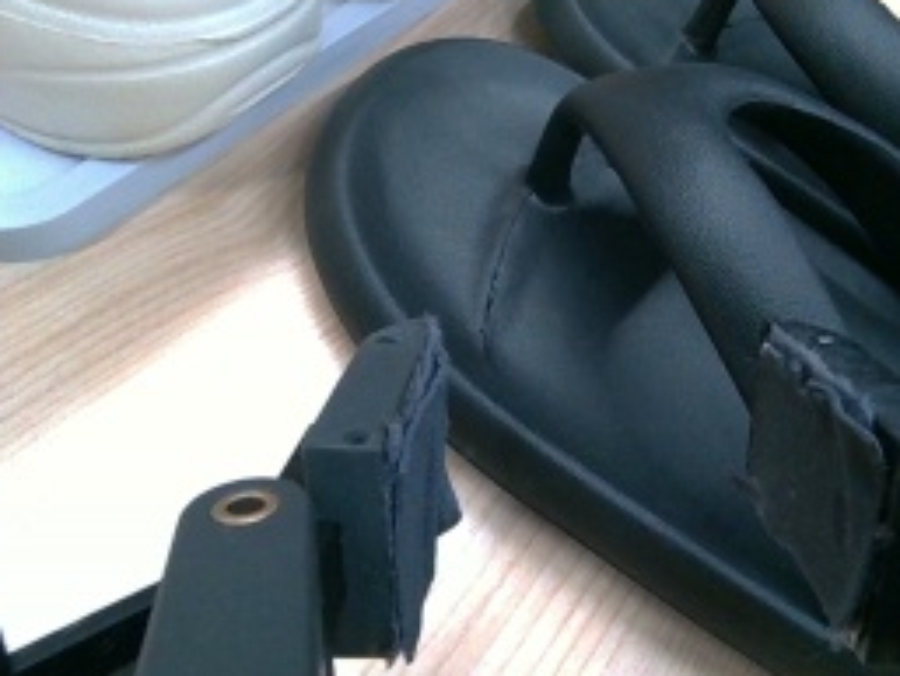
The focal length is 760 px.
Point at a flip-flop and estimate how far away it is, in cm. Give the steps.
Location: (604, 257)
Endpoints: (579, 539), (853, 128)
Apparent span = √((853 - 579)² + (539 - 128)²) = 494 px
Physical span ≈ 11.7 cm
Depth = focal length · physical span / apparent span = 760 · 11.7 / 494 = 18.0 cm
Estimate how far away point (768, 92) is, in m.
0.177
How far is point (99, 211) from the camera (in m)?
0.174
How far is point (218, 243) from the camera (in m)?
0.186
